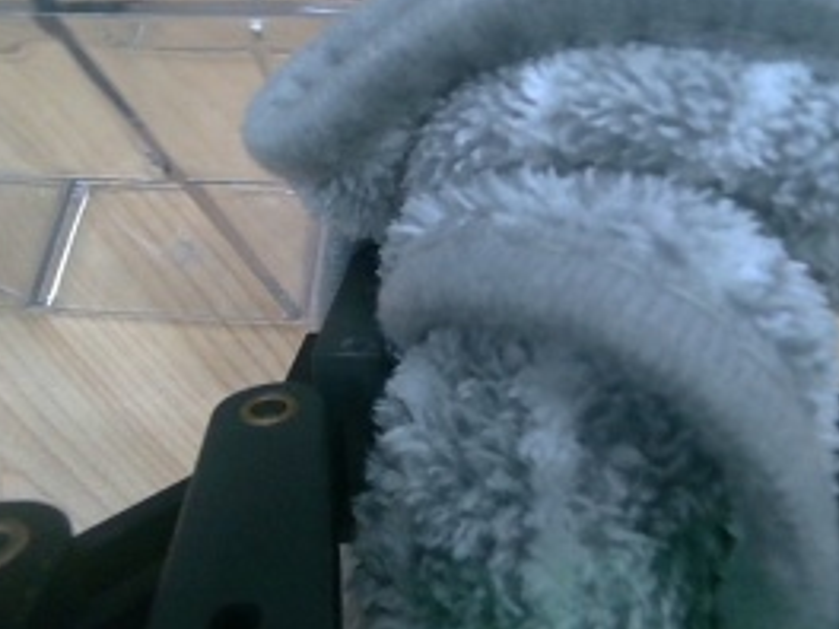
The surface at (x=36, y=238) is 0.0 inches above the work surface.
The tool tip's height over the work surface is 3.1 inches.
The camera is 7.2 inches above the work surface.
